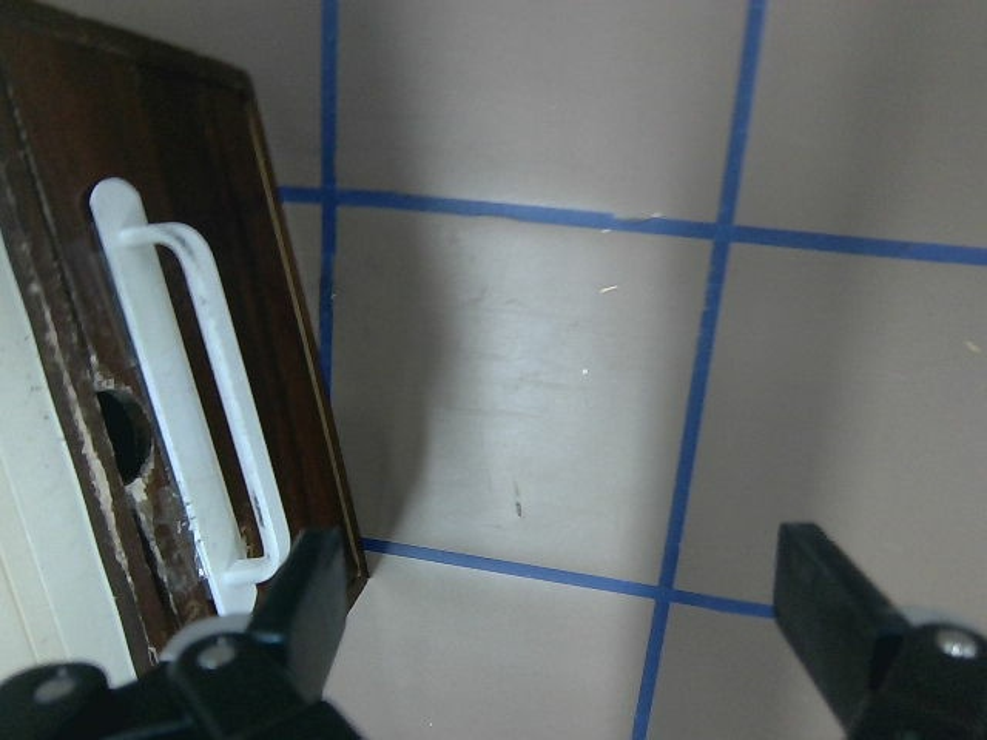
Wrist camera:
<question>In the wrist view, how should the gripper be shifted to sit in line with the handle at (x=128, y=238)? (in centimetres)</question>
<answer>left 16.6 cm and up 6.2 cm</answer>
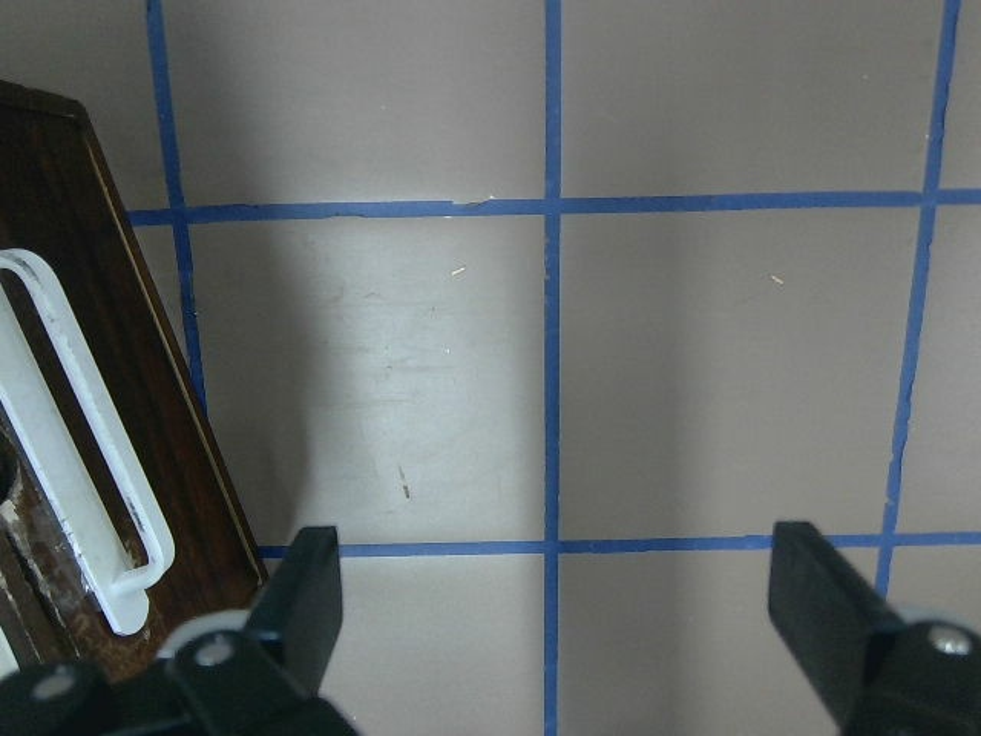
<question>In the wrist view, how should the gripper be shifted to sit in line with the handle? (in centimetres)</question>
<answer>left 19.2 cm and down 9.5 cm</answer>
